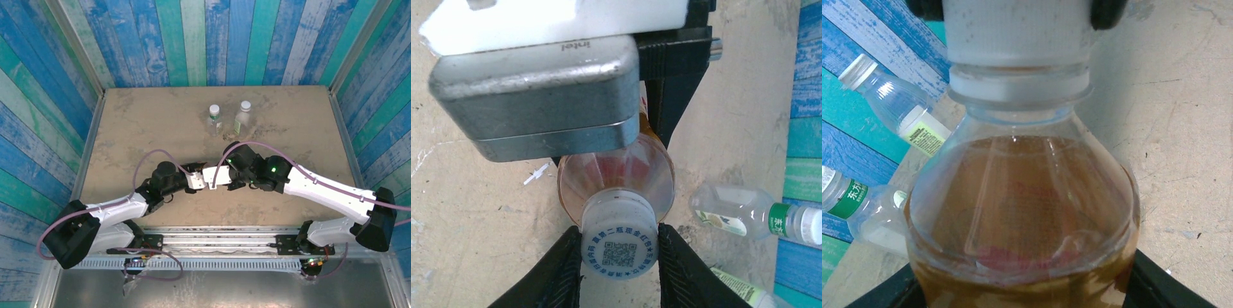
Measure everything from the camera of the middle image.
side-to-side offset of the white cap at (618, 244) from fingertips Left by 0.001 meters
